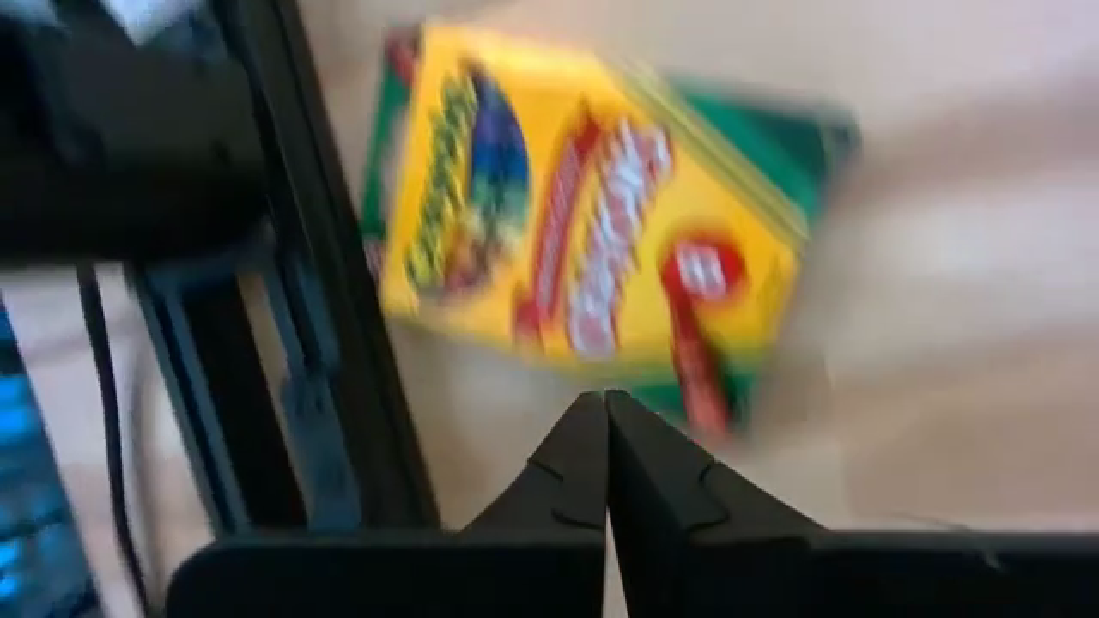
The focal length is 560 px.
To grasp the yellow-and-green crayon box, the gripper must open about 74 millimeters.
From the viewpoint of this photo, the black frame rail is 153 millimeters away.
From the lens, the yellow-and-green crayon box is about 132 millimeters away.
